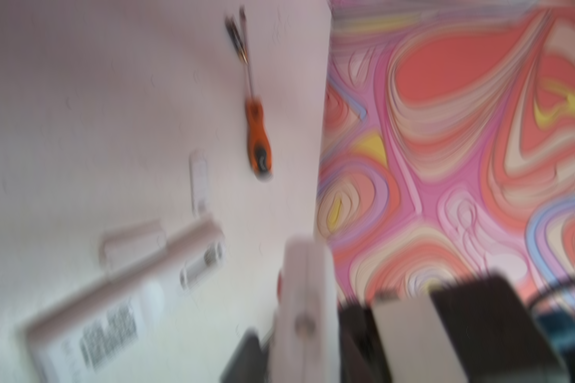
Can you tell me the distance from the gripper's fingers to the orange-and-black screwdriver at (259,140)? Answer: 307 mm
